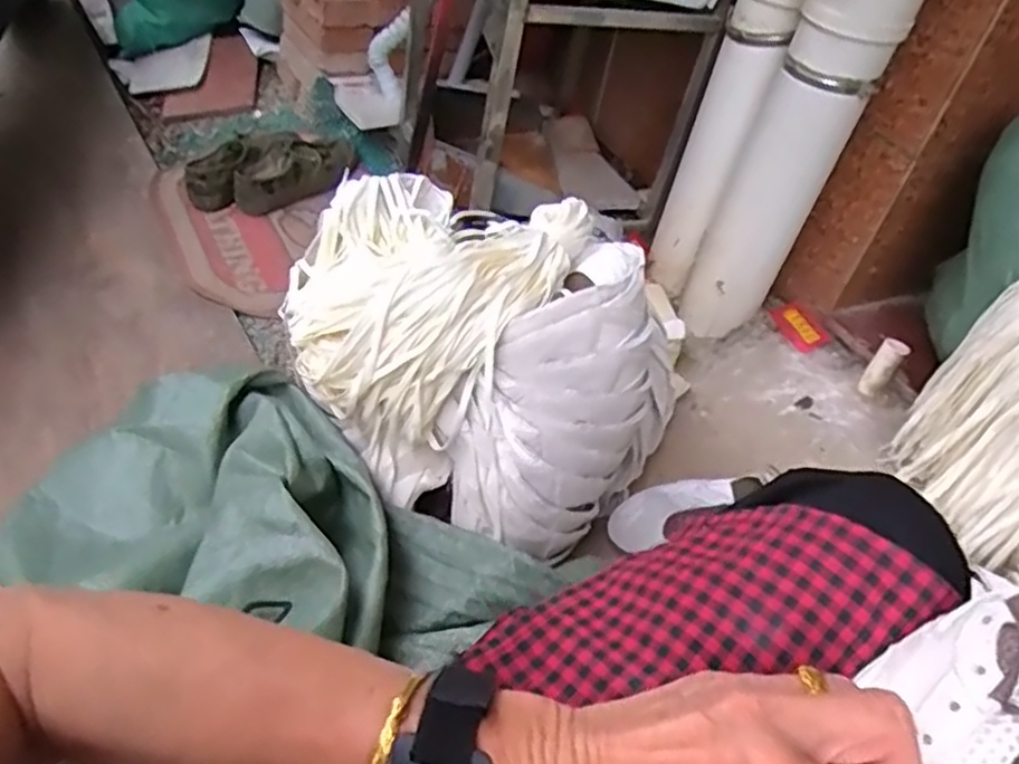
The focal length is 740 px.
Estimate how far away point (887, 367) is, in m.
0.970
